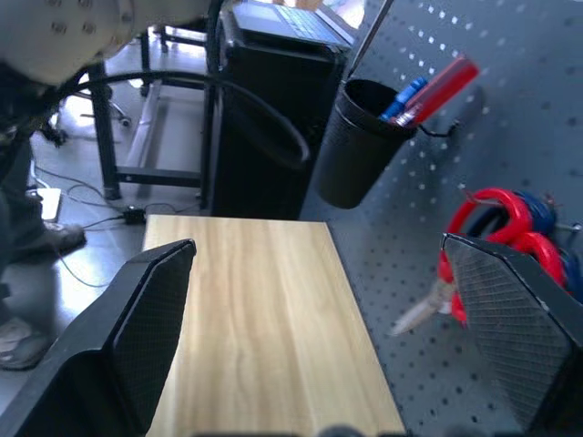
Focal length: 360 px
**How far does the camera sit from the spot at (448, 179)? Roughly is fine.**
13 inches

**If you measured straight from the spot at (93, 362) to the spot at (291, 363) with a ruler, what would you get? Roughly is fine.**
15 inches

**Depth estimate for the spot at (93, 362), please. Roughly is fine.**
2 inches

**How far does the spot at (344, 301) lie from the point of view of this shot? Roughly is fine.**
19 inches

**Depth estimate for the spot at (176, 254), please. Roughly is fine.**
4 inches

